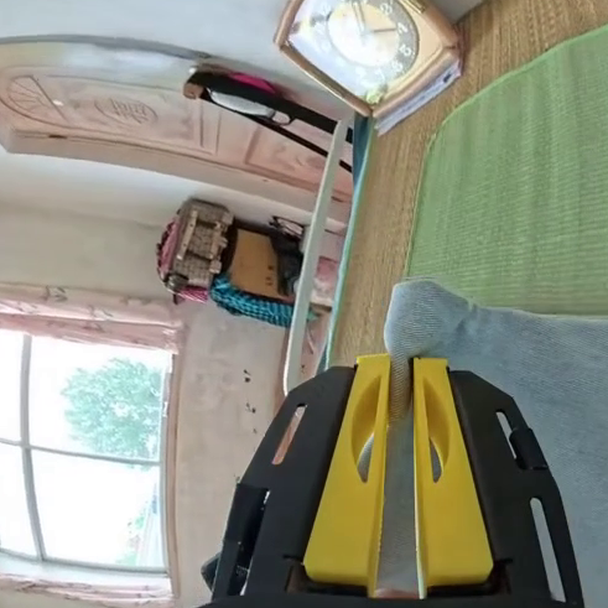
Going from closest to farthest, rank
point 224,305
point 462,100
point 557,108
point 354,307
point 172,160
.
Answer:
point 557,108
point 462,100
point 354,307
point 172,160
point 224,305

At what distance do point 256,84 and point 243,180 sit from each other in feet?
3.863

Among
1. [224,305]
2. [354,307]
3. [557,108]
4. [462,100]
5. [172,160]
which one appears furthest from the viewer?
[224,305]

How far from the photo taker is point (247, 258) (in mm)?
2829

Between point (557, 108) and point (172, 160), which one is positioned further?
point (172, 160)

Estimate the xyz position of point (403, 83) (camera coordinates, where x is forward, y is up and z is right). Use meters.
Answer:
(0.886, 0.645, 0.241)

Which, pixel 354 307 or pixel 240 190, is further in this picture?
pixel 240 190

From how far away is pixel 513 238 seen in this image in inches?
17.79

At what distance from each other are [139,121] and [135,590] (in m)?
4.268

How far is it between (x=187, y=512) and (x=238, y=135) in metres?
3.472

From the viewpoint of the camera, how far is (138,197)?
2.733 meters

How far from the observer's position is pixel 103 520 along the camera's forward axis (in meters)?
3.167

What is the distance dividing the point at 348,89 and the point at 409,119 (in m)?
0.282

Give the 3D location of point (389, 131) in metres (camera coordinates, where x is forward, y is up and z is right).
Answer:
(0.997, 0.535, 0.232)

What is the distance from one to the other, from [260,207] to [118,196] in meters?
1.253

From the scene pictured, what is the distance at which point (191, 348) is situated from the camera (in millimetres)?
3457

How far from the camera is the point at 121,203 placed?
2.891 m

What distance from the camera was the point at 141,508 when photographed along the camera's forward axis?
3291 mm

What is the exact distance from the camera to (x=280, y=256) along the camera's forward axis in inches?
113.96

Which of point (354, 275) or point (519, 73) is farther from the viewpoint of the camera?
point (354, 275)

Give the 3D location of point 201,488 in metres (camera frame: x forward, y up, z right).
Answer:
(3.330, -1.853, -1.177)

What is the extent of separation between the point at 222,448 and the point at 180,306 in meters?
1.485

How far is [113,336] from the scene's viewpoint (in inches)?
126.67
